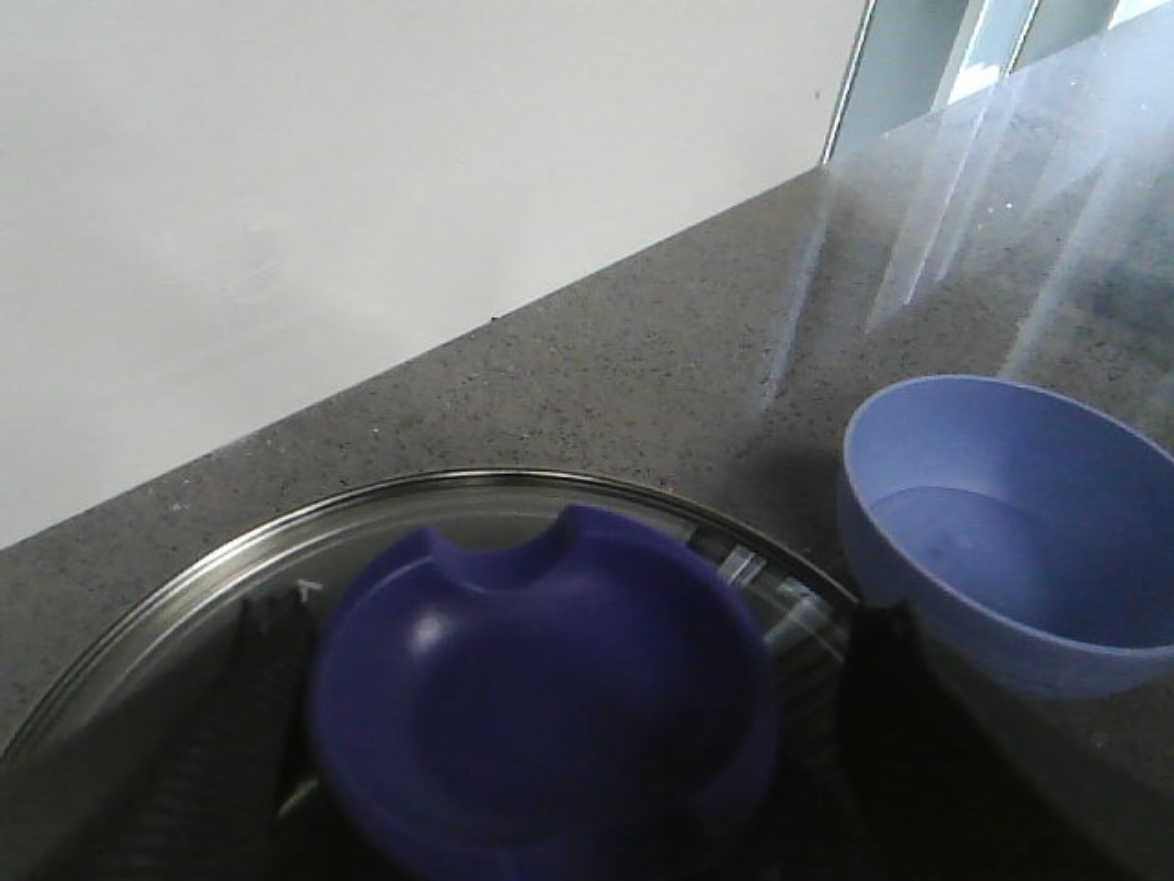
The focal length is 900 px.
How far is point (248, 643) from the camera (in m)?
0.094
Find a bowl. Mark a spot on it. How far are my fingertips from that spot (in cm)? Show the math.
Where the fingertips would meet: pixel (585, 661), depth: about 11.6 cm
Bowl: pixel (547, 707), depth: about 12.2 cm
Ahead = object depth - fingertip depth = 12.2 - 11.6 = 0.6 cm
Right of the fingertips: about -0.5 cm
Down from the fingertips: about 0.8 cm
Distance = sqrt(ahead^2 + right^2 + down^2) = sqrt(0.6^2 + (-0.5)^2 + 0.8^2) = 1.1 cm
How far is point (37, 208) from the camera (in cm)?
29.7
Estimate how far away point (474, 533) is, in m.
0.195
